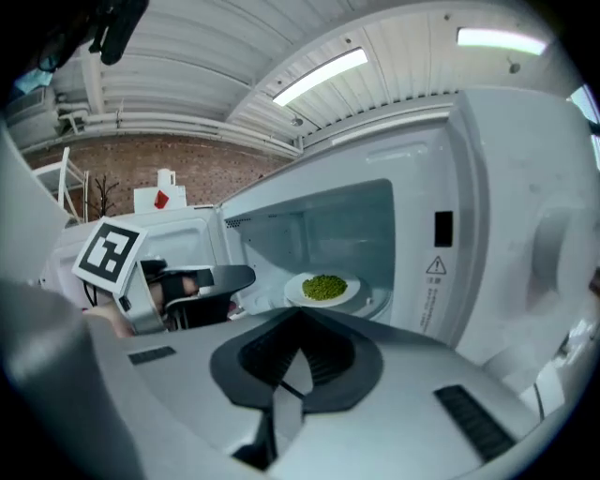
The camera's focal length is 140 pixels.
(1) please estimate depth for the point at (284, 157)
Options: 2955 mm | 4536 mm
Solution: 2955 mm
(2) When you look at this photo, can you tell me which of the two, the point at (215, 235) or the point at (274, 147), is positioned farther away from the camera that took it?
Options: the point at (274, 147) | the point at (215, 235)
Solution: the point at (274, 147)
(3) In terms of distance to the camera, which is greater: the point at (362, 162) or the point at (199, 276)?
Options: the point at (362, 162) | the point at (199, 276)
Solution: the point at (199, 276)
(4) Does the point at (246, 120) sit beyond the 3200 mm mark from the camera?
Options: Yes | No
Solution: No
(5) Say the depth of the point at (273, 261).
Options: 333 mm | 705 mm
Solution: 333 mm
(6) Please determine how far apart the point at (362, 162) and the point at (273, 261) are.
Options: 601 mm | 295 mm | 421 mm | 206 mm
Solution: 295 mm
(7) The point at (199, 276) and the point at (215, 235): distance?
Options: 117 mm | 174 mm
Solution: 117 mm
